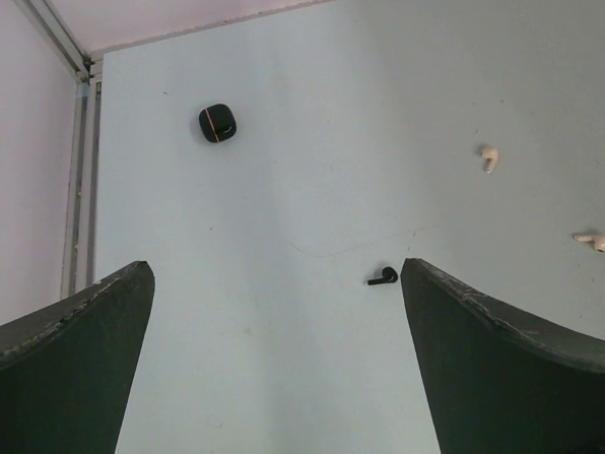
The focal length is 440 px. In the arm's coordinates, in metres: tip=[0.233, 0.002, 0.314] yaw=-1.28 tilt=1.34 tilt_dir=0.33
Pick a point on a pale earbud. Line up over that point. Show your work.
Pale earbud: pixel (604, 242)
Where the gripper would land: (328, 374)
Offset right in the image ≈ 0.285 m
Offset up in the image ≈ 0.120 m
Image right, in the arm's axes = (cos(yaw), sin(yaw)) = (cos(-1.28), sin(-1.28)) = (0.287, -0.958)
Image up, in the arm's axes = (-sin(yaw), cos(yaw)) = (0.958, 0.287)
Move = offset right · image right + offset up · image up = 0.285 · (0.287, -0.958) + 0.120 · (0.958, 0.287) = (0.197, -0.239) m
New position = tip + move = (0.233, 0.002) + (0.197, -0.239) = (0.430, -0.237) m
Distance to move = √(0.197² + (-0.239)²) = 0.310 m
Lined up before moving (within 0.02 m)? 0.310 ≥ 0.02, so no
